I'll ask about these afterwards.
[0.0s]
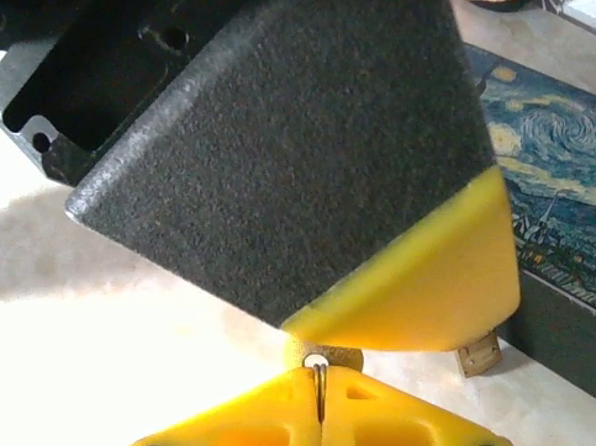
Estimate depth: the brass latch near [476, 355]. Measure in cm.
31.4 cm
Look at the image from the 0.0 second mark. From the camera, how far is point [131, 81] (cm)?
7.0 cm
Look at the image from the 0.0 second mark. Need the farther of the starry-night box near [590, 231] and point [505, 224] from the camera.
The starry-night box near [590, 231]
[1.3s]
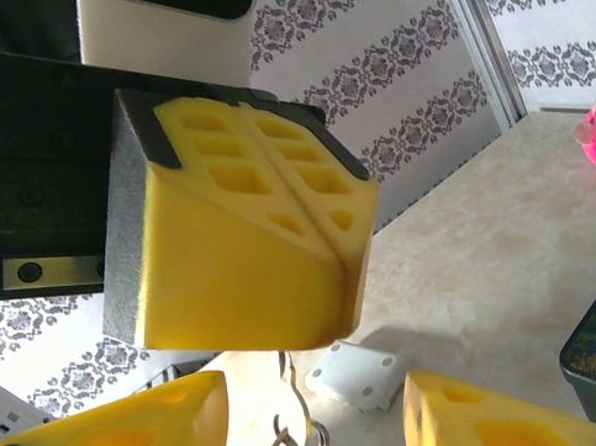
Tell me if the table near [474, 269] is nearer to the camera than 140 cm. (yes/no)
Yes
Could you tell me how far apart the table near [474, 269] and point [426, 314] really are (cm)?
8.3 cm
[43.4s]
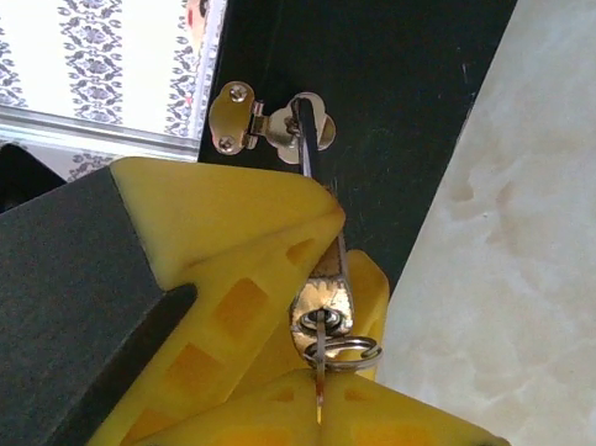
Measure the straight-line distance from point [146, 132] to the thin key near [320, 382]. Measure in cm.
76.4 cm
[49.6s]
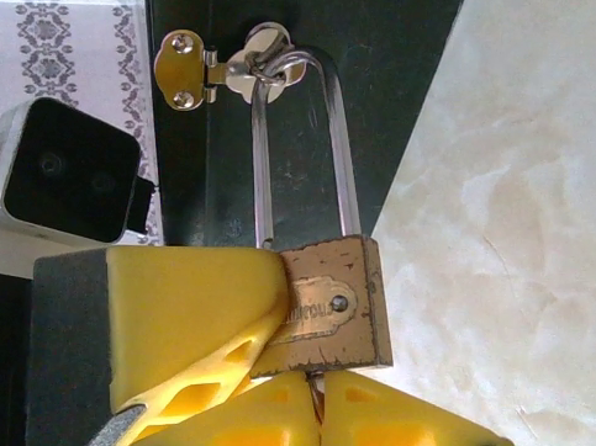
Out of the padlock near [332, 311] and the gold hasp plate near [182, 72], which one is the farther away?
The gold hasp plate
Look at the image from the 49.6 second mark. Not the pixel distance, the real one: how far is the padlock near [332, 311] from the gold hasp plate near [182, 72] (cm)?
7.8 cm
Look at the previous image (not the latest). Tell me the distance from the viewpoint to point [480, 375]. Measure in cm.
14.0 cm
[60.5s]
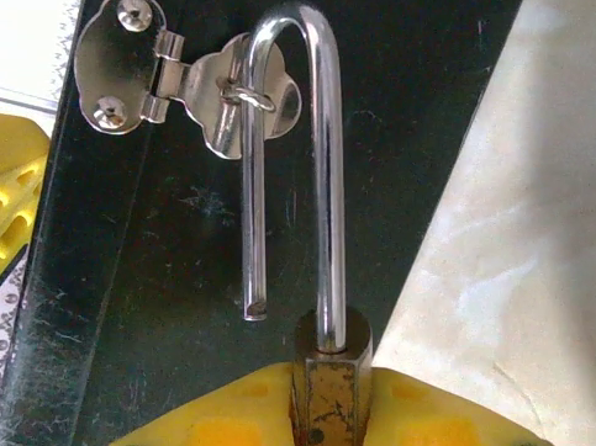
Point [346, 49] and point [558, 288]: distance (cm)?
6.3 cm
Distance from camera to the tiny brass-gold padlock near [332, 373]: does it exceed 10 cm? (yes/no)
No
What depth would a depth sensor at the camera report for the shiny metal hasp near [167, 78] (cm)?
9.4 cm
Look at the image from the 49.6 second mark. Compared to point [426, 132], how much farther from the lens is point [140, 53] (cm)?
60.8 cm
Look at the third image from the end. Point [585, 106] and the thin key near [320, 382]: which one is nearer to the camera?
The thin key near [320, 382]
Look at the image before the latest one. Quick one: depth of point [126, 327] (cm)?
9.4 cm
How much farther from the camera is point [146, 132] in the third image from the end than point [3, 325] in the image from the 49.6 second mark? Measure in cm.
65.8 cm
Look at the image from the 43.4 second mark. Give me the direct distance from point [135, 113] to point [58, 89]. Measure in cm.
10.7 cm
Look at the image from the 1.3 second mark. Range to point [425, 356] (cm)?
50.9 cm
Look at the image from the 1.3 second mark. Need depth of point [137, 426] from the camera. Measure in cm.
7.2 cm
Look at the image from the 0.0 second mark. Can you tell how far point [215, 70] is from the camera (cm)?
5.7 cm
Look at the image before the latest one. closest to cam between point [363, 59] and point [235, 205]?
Point [363, 59]
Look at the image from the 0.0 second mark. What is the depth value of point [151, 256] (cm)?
6.6 cm
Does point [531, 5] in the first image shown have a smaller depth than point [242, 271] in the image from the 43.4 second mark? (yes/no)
No
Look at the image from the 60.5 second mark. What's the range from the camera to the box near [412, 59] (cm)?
10.2 cm
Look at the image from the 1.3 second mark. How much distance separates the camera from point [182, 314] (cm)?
8.6 cm
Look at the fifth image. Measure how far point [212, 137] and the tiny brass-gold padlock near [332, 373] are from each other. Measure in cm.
5.2 cm
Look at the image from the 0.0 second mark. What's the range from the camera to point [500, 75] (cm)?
37.1 cm
